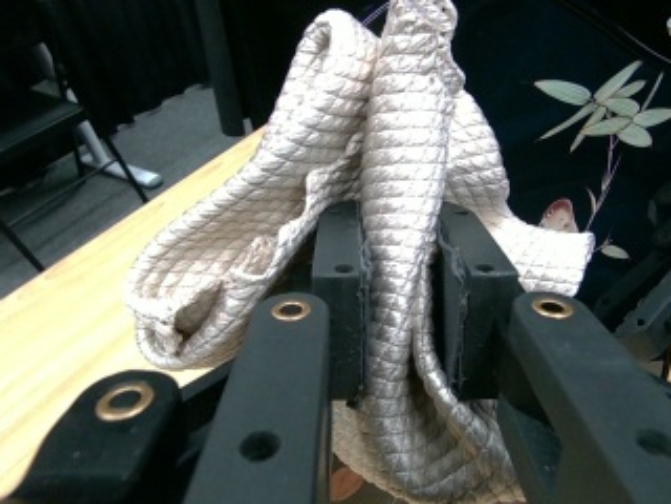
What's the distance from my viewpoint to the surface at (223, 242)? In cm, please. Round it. 10 centimetres
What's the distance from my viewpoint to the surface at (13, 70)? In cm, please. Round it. 162 centimetres
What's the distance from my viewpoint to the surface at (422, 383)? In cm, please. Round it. 9 centimetres
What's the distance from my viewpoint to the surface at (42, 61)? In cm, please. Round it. 169 centimetres
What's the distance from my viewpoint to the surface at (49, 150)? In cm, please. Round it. 187 centimetres
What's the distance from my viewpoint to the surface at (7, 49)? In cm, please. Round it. 130 centimetres
